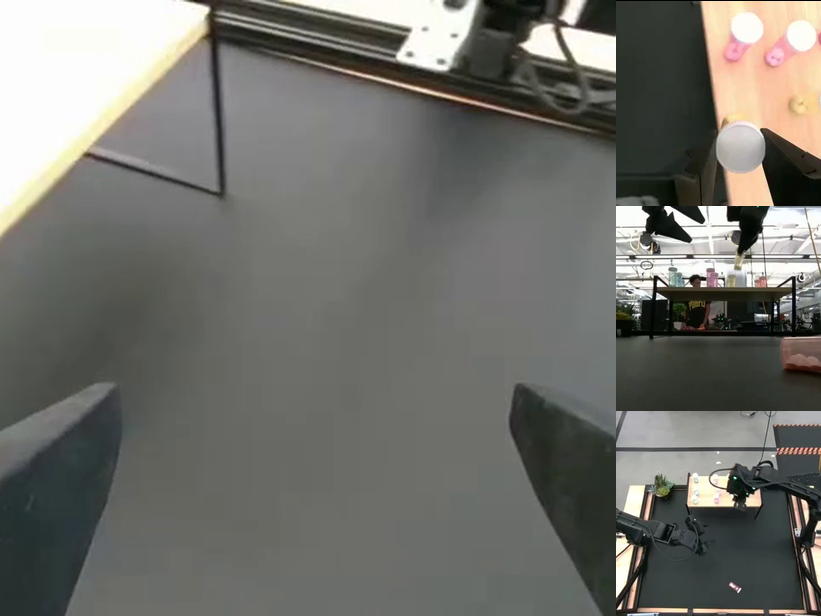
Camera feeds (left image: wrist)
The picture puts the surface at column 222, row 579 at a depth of 283mm.
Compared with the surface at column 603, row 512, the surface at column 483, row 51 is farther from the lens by 431mm.
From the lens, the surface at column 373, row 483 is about 319mm away.
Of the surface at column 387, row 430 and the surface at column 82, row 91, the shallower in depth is the surface at column 82, row 91.
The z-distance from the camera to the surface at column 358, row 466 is 324mm.
